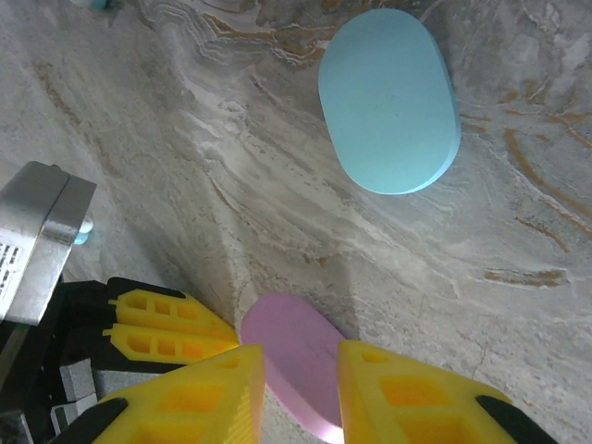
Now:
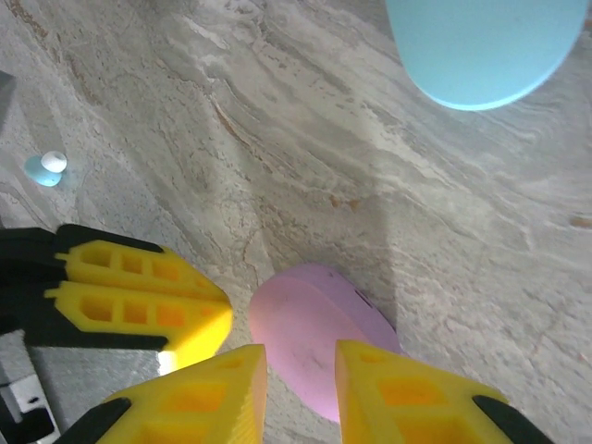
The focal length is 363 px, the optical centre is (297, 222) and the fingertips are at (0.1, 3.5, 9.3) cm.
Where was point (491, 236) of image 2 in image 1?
[428, 287]
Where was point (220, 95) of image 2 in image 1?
[216, 173]
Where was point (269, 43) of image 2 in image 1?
[252, 134]
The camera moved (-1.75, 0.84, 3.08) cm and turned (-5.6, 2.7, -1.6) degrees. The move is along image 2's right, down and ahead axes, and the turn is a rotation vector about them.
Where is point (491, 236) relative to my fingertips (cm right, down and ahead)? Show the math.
Match in image 1: (428, 287)
Lens distortion: small
Corrected for the turn = (428, 287) rotated by (5.6, -2.7, 1.6) degrees = (406, 253)
Parallax in x = 406 - 491 = -85 px
Pixels from centre = 406 - 297 = 109 px
Depth = (focal length × move right - pixels from centre × move ahead) / parallax = (363 × (-1.75) - 109 × 3.08) / (-85) = (-635.25 - 335.72) / (-85) = -970.97 / (-85) = 11.4 cm
Right of the camera = (x - centre x) × depth / focal length = (491 - 297) × 11.4 / 363 = 6.1 cm
Down from the camera = (y - centre y) × depth / focal length = (236 - 222) × 11.4 / 363 = 0.4 cm
From the fingertips = (right, down, depth) - fingertips = (6.1, 0.4, 11.4) - (0.1, 3.5, 9.3) = (6.0, -3.1, 2.1) cm
Would closing now pinch that exact spot? no
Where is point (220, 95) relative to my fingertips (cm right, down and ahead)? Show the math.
Match in image 1: (216, 173)
Lens distortion: small
Corrected for the turn = (216, 173) rotated by (5.6, -2.7, 1.6) degrees = (198, 133)
Parallax in y = 133 - 95 = 38 px
Pixels from centre = 133 - 222 = -89 px
Depth = (focal length × move down - pixels from centre × move ahead) / parallax = (363 × 0.84 - (-89) × 3.08) / 38 = (304.92 - (-274.12)) / 38 = 579.04 / 38 = 15.2 cm
Right of the camera = (x - centre x) × depth / focal length = (220 - 297) × 15.2 / 363 = -3.2 cm
Down from the camera = (y - centre y) × depth / focal length = (95 - 222) × 15.2 / 363 = -5.3 cm
From the fingertips = (right, down, depth) - fingertips = (-3.2, -5.3, 15.2) - (0.1, 3.5, 9.3) = (-3.3, -8.8, 5.9) cm
Would closing now pinch that exact spot? no
